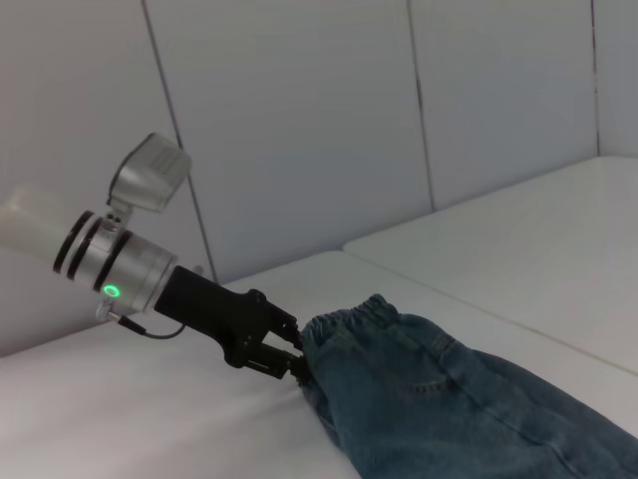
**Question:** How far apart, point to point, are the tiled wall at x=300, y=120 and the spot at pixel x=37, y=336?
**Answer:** ~45.9cm.

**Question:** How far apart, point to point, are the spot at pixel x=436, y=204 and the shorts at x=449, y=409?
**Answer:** ~56.7cm.

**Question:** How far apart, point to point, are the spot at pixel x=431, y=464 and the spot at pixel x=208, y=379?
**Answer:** ~27.7cm.

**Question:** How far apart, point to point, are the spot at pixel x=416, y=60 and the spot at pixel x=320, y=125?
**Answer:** ~18.0cm.

